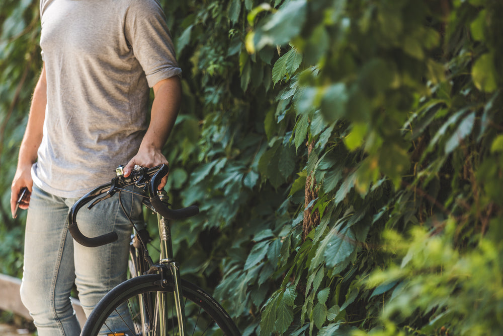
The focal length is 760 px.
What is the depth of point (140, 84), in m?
2.370
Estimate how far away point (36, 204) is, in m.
2.368
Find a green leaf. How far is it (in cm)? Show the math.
Position in the image: (338, 246)
Edges: (329, 267), (348, 225)
Span in pixels = sqrt((348 - 329)^2 + (267 - 225)^2) = 46 px
Real span: about 12.0 cm
Depth = focal length * real span / span in pixels = 760 * 12.0 / 46 = 198.3 cm
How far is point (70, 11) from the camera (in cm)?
227.4
